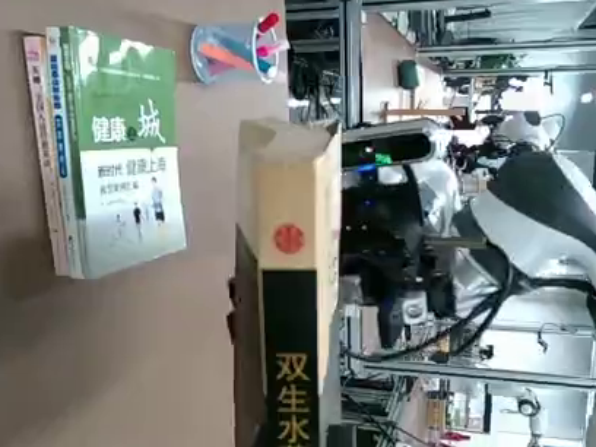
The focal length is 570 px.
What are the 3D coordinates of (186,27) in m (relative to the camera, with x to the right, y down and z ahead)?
(-0.153, -0.270, 0.818)

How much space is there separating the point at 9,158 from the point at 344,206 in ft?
1.040

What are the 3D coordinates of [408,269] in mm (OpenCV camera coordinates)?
(82, 34, 415)

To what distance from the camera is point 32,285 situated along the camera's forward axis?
559 millimetres

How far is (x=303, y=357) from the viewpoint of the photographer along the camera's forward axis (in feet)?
0.344

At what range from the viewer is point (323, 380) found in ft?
0.381

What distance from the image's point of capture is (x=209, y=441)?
0.892 metres

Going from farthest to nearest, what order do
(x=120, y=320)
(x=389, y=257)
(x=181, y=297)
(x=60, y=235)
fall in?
1. (x=181, y=297)
2. (x=120, y=320)
3. (x=60, y=235)
4. (x=389, y=257)

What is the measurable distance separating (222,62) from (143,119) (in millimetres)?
225

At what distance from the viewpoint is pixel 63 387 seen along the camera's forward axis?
59.4 cm

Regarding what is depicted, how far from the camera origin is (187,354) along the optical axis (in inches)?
32.60

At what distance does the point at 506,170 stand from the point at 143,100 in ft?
1.318

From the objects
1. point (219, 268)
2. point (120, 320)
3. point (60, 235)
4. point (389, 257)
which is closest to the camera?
point (389, 257)

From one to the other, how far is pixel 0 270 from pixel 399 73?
2084mm

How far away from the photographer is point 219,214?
91.6 cm

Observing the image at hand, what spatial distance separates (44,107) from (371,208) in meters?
0.336

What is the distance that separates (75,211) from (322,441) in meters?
0.505

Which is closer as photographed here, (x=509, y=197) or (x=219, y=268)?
(x=509, y=197)

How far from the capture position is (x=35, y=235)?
0.562m

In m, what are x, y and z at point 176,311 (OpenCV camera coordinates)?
(-0.169, 0.125, 0.797)

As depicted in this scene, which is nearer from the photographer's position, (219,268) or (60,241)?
(60,241)

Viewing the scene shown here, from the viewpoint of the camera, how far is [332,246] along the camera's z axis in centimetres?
13.3

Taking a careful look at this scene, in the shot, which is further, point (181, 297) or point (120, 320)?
point (181, 297)
